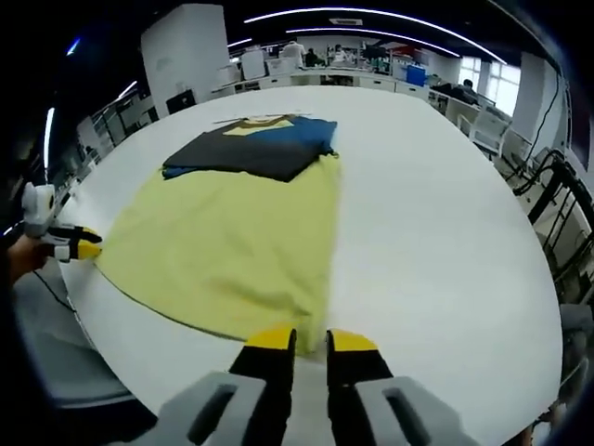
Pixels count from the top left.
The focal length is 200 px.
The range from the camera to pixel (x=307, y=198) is 19.9 centimetres.
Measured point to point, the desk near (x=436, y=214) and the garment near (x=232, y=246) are 20.9 centimetres apart.
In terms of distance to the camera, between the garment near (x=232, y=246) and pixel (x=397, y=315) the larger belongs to the garment near (x=232, y=246).
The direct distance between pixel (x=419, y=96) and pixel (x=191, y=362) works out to 253.0 centimetres.
